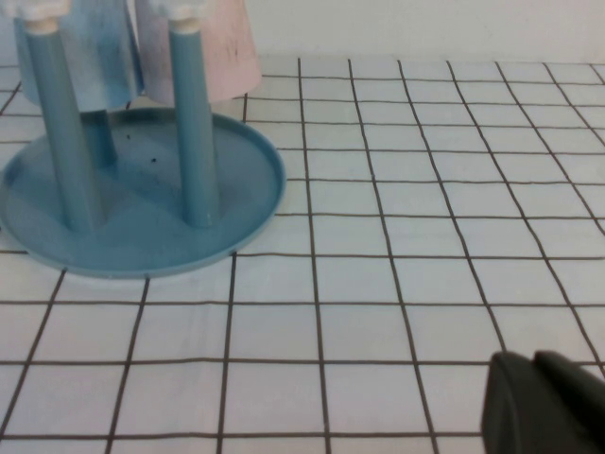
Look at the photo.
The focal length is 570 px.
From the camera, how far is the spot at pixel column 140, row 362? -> 29.0 cm
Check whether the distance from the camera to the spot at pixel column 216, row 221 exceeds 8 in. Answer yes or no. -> Yes
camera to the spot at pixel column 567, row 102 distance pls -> 52.6 cm
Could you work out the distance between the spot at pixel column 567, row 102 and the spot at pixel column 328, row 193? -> 27.0 cm
